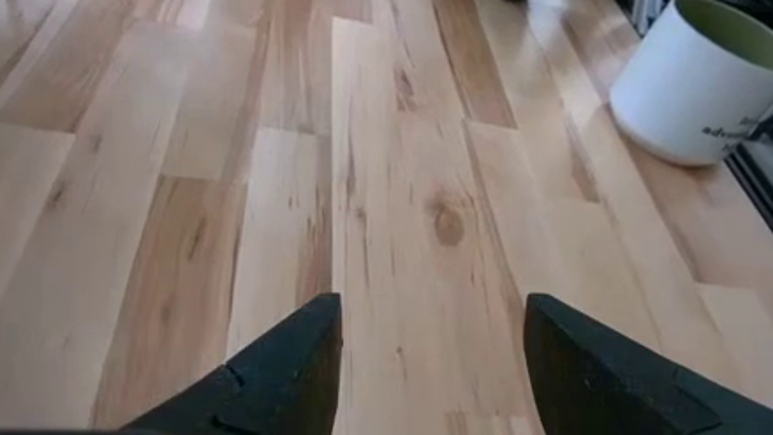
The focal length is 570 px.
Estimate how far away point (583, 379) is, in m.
0.081
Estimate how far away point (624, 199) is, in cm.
37.8
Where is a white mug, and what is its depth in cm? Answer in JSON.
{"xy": [715, 73], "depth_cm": 36.8}
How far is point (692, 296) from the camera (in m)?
0.332
